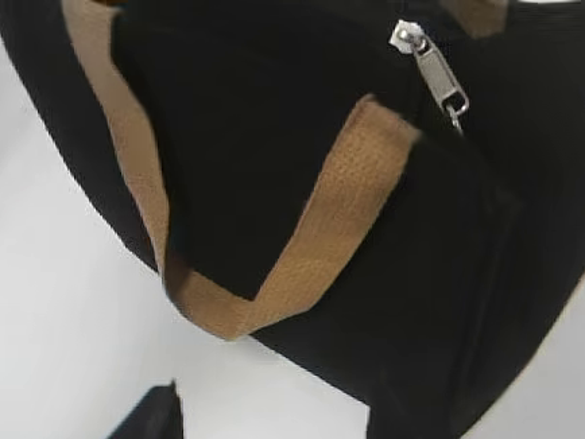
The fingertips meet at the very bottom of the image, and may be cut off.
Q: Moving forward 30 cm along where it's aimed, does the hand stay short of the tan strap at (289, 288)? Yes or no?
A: No
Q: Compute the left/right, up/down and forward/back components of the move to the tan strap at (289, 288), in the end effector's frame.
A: Right: 0.9 cm, then down: 4.9 cm, then forward: 18.1 cm
